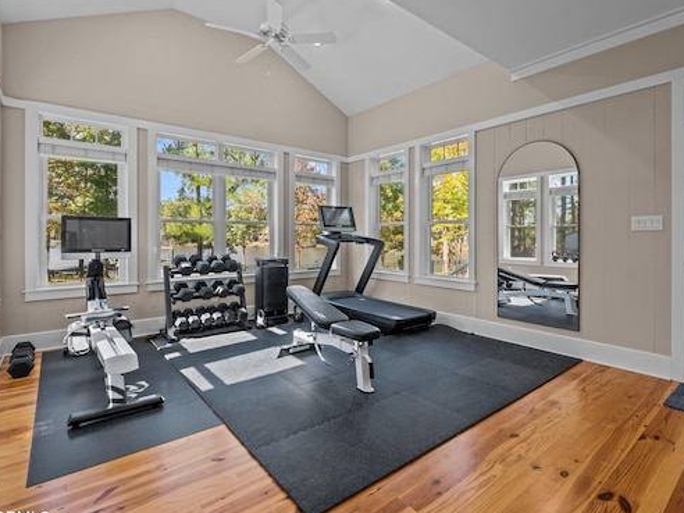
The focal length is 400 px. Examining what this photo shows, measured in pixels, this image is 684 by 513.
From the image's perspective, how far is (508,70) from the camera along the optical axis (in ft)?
13.8

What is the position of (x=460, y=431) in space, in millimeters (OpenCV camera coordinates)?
(739, 1077, 2422)

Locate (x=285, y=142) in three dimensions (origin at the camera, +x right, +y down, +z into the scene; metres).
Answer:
(-0.82, -1.71, 5.98)

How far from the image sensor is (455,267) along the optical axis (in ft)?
16.7

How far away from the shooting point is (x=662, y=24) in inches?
121

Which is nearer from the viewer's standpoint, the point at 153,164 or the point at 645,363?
the point at 645,363

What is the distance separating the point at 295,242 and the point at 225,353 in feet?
8.05

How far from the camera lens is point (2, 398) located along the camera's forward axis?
124 inches

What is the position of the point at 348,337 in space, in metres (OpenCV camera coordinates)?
(0.06, 0.62, 3.10)

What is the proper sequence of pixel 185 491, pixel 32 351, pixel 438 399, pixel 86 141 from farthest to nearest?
pixel 86 141 > pixel 32 351 > pixel 438 399 > pixel 185 491

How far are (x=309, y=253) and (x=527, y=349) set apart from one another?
356 centimetres

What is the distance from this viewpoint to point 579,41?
3.50m

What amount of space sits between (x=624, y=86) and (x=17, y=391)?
18.4 feet

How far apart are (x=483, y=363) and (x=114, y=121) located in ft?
15.7

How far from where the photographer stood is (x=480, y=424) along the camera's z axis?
2.52 m

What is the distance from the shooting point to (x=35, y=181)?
4335mm

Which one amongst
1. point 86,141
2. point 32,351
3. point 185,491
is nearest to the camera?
point 185,491

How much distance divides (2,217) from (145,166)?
143 cm

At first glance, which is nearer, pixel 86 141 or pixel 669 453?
pixel 669 453

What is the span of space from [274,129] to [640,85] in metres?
4.45

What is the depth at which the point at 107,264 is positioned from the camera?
4884 millimetres

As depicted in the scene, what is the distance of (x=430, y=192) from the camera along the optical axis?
5.41 metres

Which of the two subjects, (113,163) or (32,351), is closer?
(32,351)
